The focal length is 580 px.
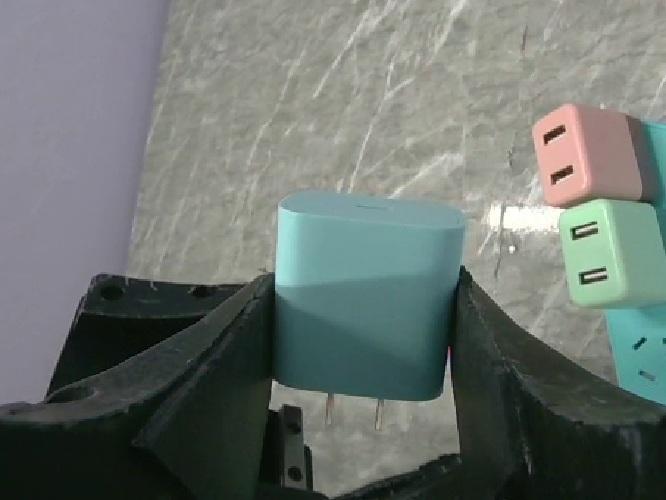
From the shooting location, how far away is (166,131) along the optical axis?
2.211 feet

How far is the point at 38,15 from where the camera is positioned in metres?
0.673

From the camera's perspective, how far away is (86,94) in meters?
0.713

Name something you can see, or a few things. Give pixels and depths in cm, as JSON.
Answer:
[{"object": "light blue plug", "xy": [369, 294], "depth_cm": 12.8}]

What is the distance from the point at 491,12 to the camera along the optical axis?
0.354m

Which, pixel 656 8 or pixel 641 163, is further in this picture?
pixel 656 8

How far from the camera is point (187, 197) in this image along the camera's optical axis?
61.9cm

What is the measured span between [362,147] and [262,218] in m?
0.128

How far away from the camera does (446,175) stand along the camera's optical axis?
0.368 m

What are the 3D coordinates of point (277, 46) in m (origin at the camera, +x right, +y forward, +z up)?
(-0.051, 0.528, 0.187)

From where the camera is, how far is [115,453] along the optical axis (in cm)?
6.4

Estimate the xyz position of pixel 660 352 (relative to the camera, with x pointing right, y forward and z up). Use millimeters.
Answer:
(137, 233, -43)

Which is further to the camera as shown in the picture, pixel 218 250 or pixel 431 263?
pixel 218 250

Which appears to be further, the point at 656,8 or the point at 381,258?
the point at 656,8

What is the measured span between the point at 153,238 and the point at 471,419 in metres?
0.602

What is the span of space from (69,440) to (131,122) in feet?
2.479

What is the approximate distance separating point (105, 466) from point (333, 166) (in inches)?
15.78

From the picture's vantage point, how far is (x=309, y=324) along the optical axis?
132 mm
